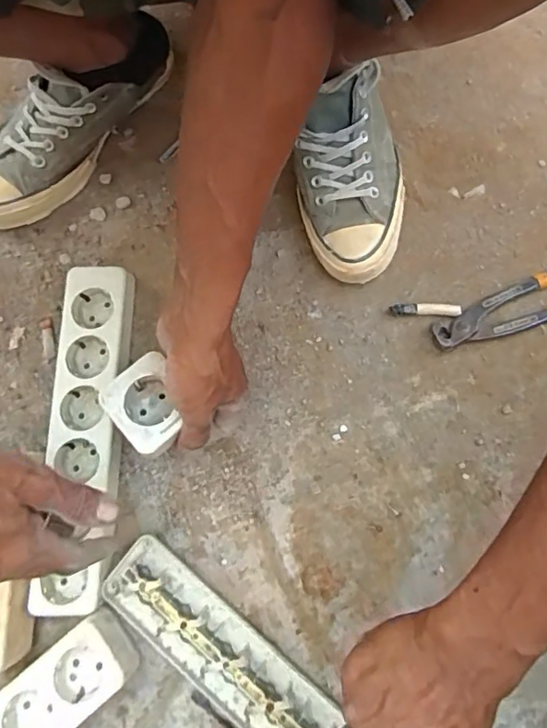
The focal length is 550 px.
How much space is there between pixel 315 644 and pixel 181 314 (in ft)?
0.99

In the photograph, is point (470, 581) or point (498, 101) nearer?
point (470, 581)

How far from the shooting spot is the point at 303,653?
1.667 feet

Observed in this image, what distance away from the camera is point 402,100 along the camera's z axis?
54.0 cm

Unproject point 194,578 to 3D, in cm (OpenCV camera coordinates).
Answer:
(-6.3, 17.0, 51.4)

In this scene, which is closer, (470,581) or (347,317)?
(470,581)

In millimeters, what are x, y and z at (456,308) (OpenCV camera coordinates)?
(173, -56, 506)

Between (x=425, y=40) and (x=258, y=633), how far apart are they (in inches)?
18.44

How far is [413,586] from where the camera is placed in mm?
503

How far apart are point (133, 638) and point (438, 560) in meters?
0.26

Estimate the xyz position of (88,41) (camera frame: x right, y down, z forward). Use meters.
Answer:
(-0.161, -0.283, 0.448)

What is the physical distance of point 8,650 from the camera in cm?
49.0

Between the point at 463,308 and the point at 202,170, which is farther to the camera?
the point at 463,308

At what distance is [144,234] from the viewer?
21.93 inches

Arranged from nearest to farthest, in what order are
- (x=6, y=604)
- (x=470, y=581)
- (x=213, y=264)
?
1. (x=470, y=581)
2. (x=213, y=264)
3. (x=6, y=604)

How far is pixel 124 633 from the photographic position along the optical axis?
1.707 ft

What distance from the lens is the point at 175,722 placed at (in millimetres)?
518

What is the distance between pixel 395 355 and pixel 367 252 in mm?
103

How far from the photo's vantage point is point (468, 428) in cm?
50.7

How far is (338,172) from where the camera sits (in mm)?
487

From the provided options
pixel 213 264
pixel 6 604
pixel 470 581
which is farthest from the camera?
pixel 6 604

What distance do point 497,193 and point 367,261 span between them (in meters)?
0.16

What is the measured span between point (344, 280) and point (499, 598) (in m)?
0.28
